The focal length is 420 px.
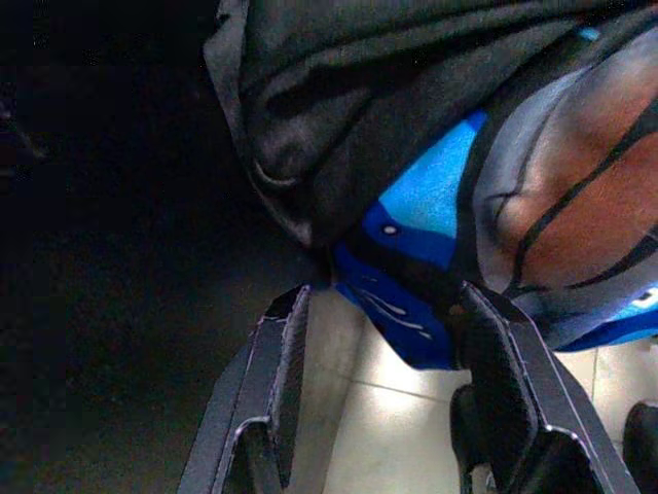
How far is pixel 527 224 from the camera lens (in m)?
0.122

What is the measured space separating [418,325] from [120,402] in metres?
0.151

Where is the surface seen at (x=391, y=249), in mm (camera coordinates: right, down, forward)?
(25, 0, 178)

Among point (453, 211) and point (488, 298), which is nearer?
point (488, 298)

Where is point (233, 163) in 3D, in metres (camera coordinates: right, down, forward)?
(-0.038, -0.033, 0.160)

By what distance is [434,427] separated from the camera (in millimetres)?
626

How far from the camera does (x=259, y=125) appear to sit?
0.504ft

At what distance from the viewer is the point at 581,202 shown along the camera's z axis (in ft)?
0.359

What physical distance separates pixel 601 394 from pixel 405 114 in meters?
0.639

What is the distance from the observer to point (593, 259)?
0.116 metres

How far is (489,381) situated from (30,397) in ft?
0.332

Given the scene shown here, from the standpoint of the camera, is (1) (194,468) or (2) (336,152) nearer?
(1) (194,468)

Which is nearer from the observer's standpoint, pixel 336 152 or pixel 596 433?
pixel 596 433

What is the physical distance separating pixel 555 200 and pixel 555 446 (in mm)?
69

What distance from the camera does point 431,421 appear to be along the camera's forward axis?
62.8cm

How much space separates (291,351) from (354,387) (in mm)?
608

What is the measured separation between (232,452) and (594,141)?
0.105m

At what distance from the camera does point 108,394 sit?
0.114 m

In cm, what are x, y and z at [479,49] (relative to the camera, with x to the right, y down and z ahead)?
(3.8, -5.1, 10.6)

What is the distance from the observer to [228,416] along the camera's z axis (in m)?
0.069

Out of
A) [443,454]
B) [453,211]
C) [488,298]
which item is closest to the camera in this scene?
[488,298]

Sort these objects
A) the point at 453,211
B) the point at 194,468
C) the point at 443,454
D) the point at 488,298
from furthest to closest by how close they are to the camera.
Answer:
the point at 443,454
the point at 453,211
the point at 488,298
the point at 194,468

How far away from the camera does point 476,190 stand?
0.129 m
